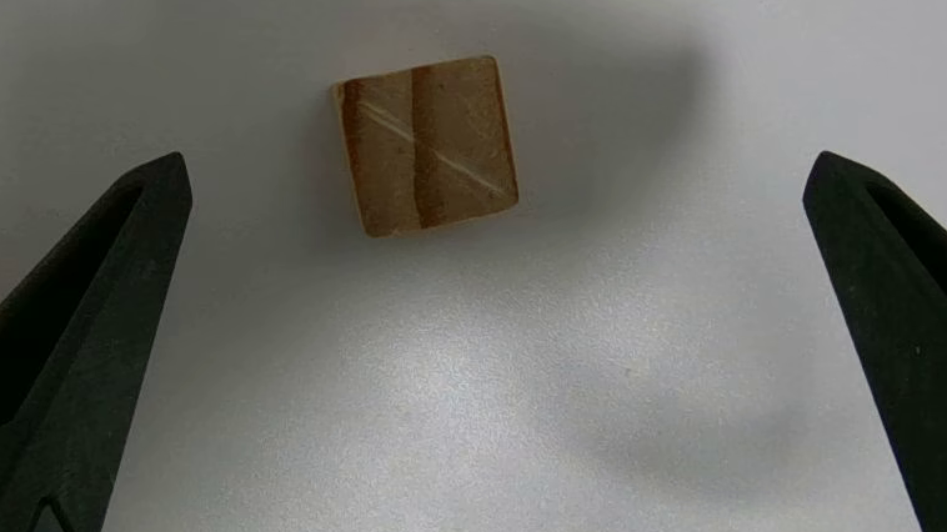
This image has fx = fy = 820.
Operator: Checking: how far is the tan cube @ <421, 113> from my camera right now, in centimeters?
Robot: 13.7 cm
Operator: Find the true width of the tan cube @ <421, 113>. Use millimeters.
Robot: 28 mm
